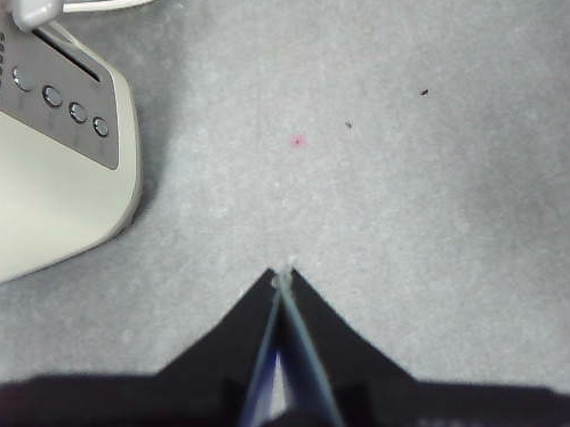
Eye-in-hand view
Measured from the fingertips, the button at (50,95) is 22.6 cm away.
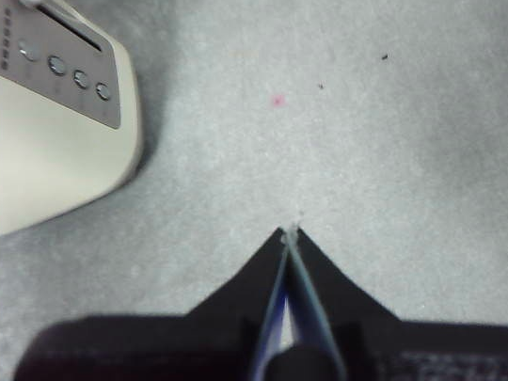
Measured from the fingertips, the button at (57,66) is 22.5 cm away.
